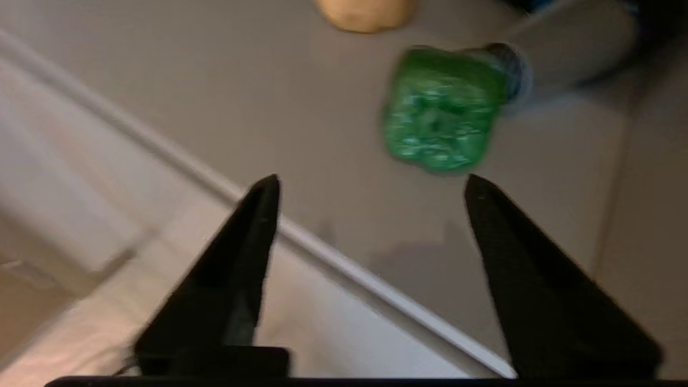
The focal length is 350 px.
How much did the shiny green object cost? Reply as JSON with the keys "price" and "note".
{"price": null, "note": "The photo can't show what it cost."}
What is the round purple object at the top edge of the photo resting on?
It's tan, not purple, and rests on a grey surface.
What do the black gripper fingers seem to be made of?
Probably plastic or rubber.
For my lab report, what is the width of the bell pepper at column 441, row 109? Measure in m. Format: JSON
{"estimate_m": 0.070}
